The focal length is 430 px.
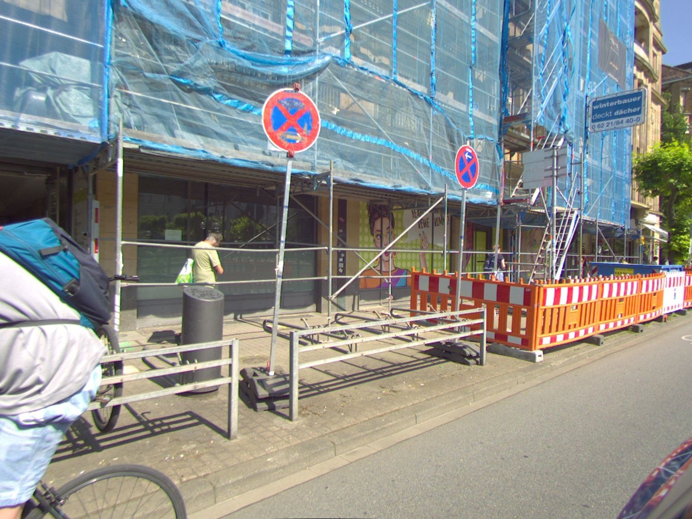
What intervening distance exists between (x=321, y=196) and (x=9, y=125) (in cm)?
618

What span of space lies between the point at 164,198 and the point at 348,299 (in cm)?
470

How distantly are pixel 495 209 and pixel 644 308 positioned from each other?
4254 millimetres

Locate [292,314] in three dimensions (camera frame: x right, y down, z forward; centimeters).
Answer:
(-118, 114, 927)

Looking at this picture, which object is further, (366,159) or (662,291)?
(662,291)

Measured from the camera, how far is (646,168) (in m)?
19.0

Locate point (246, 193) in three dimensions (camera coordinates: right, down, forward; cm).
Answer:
(-204, -129, 864)

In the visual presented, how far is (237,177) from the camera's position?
7.22 metres

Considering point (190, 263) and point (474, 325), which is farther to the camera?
point (474, 325)

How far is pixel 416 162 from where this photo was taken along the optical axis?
868cm

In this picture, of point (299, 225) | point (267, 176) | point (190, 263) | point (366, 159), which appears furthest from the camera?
point (299, 225)

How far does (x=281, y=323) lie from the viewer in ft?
26.0

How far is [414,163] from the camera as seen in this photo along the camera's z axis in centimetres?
861

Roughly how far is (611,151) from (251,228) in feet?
47.4

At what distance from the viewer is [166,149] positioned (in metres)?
5.35

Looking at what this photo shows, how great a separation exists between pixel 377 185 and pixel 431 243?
5.26 m

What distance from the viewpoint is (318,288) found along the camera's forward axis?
9.82 meters

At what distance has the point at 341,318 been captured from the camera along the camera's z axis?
9.04 meters

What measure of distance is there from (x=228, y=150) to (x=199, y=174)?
1370mm

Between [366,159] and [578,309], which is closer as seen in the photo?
[578,309]

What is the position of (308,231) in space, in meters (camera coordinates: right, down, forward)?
(-0.85, -0.62, 9.70)

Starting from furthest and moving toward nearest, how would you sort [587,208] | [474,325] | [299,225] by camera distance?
[587,208] → [299,225] → [474,325]

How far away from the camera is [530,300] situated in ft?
20.6
